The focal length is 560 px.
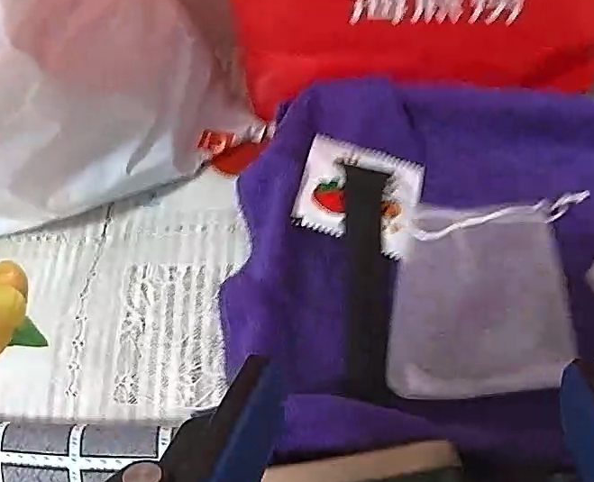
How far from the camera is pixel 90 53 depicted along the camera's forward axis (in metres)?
0.24

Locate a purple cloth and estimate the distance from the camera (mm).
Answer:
(505,159), 308 mm

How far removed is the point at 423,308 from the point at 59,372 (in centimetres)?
18.7

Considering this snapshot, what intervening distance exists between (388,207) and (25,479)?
226mm

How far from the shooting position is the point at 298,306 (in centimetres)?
24.4

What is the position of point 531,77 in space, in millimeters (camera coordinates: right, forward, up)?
(142, 309, 102)

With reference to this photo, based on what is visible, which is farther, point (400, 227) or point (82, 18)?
point (400, 227)

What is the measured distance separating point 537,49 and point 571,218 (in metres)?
0.10

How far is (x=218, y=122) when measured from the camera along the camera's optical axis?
34.5 cm

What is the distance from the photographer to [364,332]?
0.25 m

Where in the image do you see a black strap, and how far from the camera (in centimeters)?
[365,285], 26.1 centimeters

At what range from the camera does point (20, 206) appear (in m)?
0.28

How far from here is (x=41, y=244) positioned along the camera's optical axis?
1.025 ft

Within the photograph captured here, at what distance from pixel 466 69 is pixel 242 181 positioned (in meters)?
0.15

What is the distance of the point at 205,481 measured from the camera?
0.262 feet

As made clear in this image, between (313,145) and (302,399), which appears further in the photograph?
(313,145)

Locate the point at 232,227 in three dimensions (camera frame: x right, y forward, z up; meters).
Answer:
(-0.036, 0.307, 0.007)

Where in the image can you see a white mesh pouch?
(478,303)

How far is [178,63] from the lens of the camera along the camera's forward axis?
29.7 cm

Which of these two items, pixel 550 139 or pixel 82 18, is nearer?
pixel 82 18
